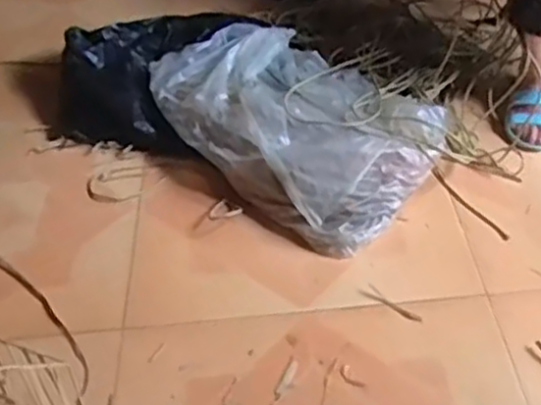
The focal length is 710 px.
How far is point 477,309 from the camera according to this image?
112.5 cm

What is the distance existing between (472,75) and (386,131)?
0.405 meters

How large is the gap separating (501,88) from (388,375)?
767mm

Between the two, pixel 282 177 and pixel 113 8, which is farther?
pixel 113 8

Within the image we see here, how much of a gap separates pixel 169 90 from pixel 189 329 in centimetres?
58.4

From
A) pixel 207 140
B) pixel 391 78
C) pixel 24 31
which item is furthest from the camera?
pixel 24 31

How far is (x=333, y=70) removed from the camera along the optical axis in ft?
4.966

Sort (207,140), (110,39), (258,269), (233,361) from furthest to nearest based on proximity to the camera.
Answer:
(110,39) > (207,140) > (258,269) > (233,361)

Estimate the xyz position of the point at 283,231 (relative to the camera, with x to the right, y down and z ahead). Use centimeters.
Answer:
(2.3, 5.3, 128.0)

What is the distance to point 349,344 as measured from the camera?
1087mm

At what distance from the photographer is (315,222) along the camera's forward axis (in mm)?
1247

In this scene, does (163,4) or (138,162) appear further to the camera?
(163,4)

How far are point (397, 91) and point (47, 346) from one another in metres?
0.843

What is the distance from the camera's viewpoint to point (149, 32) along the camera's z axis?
1734mm

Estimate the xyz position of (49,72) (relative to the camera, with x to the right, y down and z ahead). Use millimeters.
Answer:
(-505, -299, 1654)

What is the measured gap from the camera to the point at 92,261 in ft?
4.149

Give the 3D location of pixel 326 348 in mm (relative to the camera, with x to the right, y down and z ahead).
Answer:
(86, 224, 1087)

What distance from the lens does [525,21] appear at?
130.9cm

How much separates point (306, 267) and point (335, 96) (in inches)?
15.46

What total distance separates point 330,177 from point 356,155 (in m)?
0.065

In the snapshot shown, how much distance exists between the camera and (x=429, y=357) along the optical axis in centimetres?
106.7

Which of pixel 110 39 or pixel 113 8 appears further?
pixel 113 8

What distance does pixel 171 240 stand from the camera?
50.23 inches
